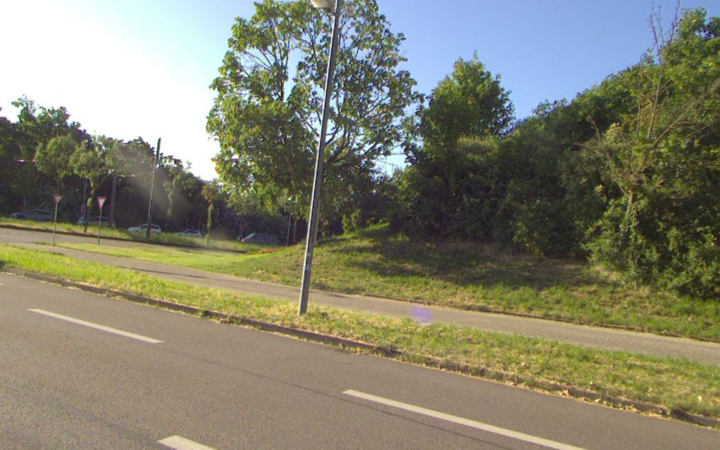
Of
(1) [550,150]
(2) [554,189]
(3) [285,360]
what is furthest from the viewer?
(1) [550,150]

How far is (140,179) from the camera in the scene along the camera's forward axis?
7581 cm

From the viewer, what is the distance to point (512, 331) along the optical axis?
13.4 m

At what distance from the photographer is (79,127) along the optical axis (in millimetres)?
76467

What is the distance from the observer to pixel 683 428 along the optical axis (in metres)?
7.90

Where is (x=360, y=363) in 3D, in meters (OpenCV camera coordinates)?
(0.00, 2.03, 9.46)

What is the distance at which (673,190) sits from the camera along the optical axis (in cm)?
1713

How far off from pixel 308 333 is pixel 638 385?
5.14 meters

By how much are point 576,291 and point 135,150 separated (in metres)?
68.1

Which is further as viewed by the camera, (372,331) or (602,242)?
(602,242)

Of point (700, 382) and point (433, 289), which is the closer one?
point (700, 382)

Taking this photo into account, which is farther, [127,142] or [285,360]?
[127,142]

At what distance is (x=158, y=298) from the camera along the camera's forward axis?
12.9 m

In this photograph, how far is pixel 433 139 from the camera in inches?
903

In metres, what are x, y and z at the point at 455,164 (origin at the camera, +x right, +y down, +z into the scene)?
(3.45, -2.14, 23.78)

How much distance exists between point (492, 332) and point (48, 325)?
305 inches

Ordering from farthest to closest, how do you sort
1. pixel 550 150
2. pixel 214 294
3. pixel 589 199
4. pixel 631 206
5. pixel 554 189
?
pixel 550 150 → pixel 554 189 → pixel 589 199 → pixel 631 206 → pixel 214 294

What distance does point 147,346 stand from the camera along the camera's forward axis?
8.26 m

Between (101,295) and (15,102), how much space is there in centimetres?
7329

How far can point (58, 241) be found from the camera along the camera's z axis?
126ft

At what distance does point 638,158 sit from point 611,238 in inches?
135

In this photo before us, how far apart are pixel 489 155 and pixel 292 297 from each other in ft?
39.4

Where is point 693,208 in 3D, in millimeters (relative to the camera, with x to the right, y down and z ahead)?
(9004, -404, 18208)
